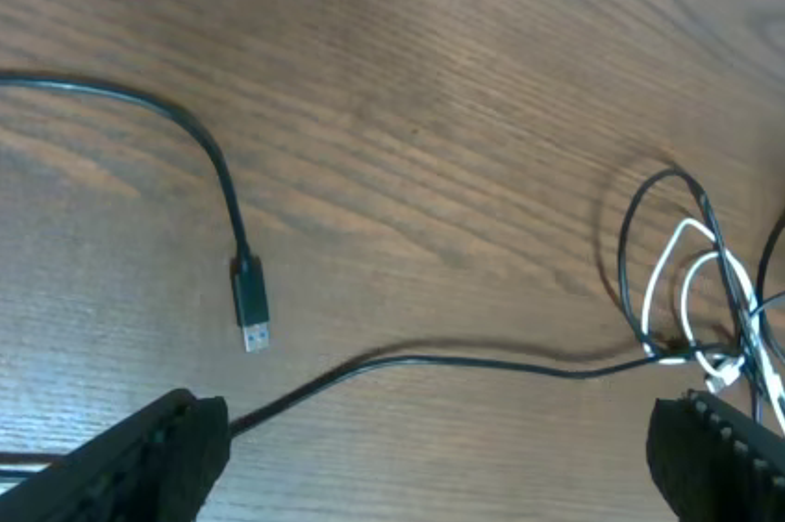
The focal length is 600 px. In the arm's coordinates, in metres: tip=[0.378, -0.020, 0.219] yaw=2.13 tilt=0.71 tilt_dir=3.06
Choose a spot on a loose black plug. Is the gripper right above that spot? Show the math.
Loose black plug: at (254, 306)
Going straight down, the gripper lands at: (225, 318)
Offset right in the image ≈ 0.012 m
Offset up in the image ≈ 0.006 m
Image right, in the arm's axes = (cos(yaw), sin(yaw)) = (cos(2.13), sin(2.13)) = (-0.531, 0.848)
Image up, in the arm's axes = (-sin(yaw), cos(yaw)) = (-0.848, -0.531)
Move = offset right · image right + offset up · image up = 0.012 · (-0.531, 0.848) + 0.006 · (-0.848, -0.531) = (-0.011, 0.007) m
Goal = tip + move = (0.378, -0.020) + (-0.011, 0.007) = (0.367, -0.013) m
Distance to move = √((-0.011)² + 0.007²) = 0.013 m
Lined up (within 0.02 m)? 0.013 < 0.02, so yes
